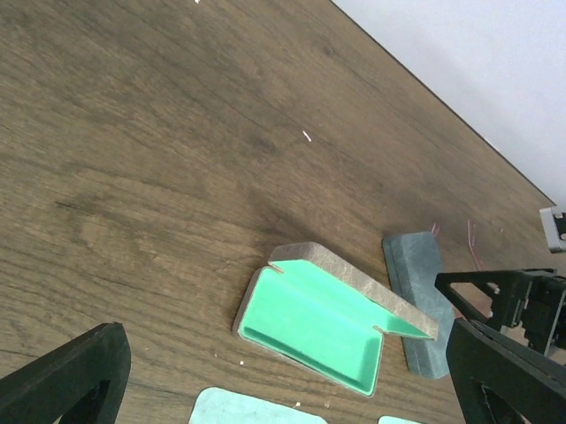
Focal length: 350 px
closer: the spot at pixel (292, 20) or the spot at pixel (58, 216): the spot at pixel (58, 216)
